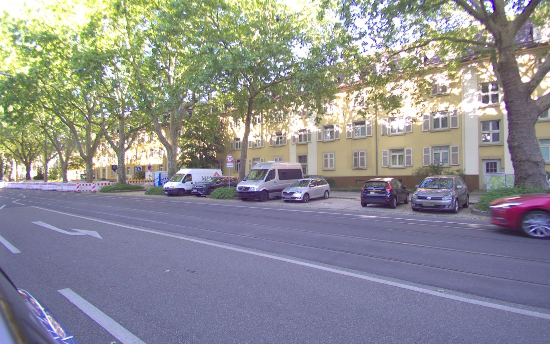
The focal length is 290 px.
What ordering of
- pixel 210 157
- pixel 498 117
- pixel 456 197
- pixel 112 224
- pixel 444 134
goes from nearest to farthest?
pixel 112 224 → pixel 456 197 → pixel 498 117 → pixel 444 134 → pixel 210 157

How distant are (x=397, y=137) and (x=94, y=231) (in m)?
24.7

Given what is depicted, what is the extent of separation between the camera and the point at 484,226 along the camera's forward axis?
313 inches

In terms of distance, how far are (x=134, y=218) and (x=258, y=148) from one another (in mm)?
26232

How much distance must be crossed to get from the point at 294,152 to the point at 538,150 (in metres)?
22.8

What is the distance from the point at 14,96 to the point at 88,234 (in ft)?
104

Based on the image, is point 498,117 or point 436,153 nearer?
point 498,117

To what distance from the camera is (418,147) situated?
2480cm

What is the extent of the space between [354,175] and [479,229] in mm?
21135

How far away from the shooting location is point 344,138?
29.1m

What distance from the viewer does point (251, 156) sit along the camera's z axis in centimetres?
3707

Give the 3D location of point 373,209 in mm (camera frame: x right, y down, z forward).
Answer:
(5069, 1821, 14083)

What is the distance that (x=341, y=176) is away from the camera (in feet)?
96.5

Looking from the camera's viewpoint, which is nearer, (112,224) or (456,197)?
(112,224)

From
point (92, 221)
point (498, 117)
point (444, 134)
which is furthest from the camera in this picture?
point (444, 134)

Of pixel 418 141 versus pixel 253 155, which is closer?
pixel 418 141

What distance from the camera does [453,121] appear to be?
23231 mm

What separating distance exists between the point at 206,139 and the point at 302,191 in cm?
2379

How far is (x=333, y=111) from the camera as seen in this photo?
30.0 m

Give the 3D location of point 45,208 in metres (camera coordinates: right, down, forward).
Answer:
(-11.75, 1.90, 14.94)

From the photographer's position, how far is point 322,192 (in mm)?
19023

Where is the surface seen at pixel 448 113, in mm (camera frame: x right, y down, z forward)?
(14664, -4602, 23564)

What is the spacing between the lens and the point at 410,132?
25241 millimetres
